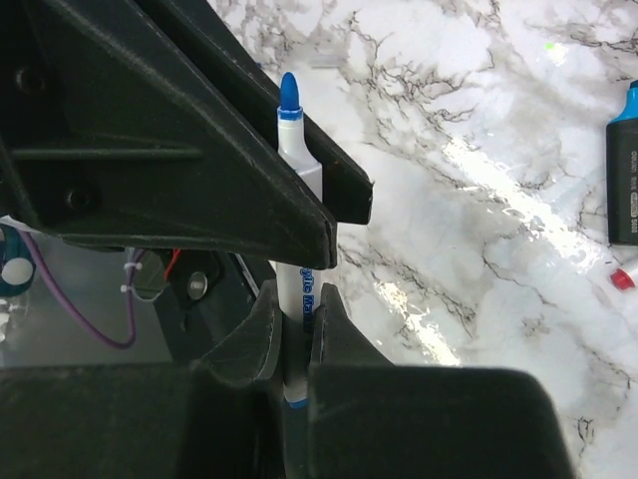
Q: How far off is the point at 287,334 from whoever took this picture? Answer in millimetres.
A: 101 mm
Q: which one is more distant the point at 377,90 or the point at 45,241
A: The point at 45,241
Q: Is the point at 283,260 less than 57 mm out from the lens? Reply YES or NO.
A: NO
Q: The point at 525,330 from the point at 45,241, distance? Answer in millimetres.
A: 727 mm
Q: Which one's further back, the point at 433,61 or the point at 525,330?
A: The point at 433,61
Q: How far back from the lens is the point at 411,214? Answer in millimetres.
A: 309 mm
